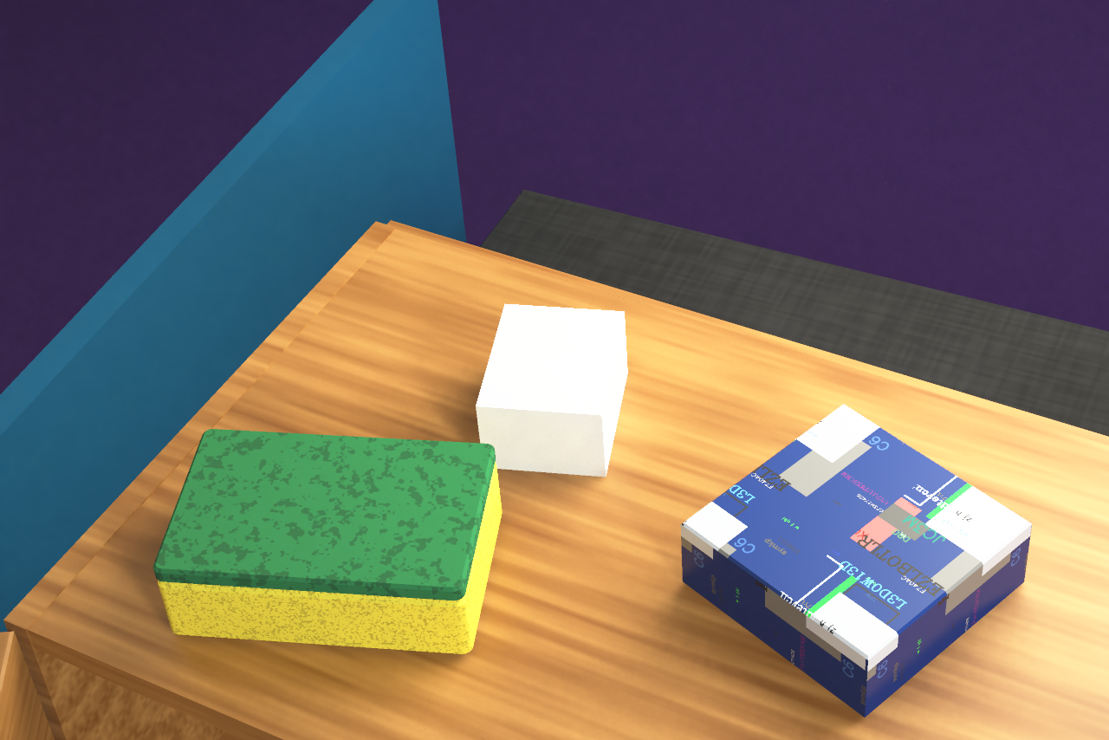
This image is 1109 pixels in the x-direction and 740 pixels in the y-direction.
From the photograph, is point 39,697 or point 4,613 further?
point 4,613

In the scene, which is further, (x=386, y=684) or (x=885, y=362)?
(x=885, y=362)

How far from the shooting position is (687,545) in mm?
636

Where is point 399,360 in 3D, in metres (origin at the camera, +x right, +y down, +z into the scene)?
(-0.056, -0.004, 0.739)

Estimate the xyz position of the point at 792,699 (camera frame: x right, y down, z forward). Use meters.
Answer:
(0.072, 0.099, 0.615)

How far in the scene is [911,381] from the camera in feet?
2.34

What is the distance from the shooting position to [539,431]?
2.227ft

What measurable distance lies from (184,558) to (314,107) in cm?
71.3

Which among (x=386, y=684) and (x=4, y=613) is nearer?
(x=386, y=684)

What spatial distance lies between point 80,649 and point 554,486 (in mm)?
163

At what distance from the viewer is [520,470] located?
0.69m

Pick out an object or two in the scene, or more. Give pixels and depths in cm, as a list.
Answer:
- block [554, 389]: 68.0 cm

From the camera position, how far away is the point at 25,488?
1.12m

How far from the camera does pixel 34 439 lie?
3.663ft

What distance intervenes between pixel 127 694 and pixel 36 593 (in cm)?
7.1

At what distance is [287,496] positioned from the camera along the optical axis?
0.65 metres

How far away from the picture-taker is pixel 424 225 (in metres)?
1.50

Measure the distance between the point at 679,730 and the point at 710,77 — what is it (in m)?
2.63
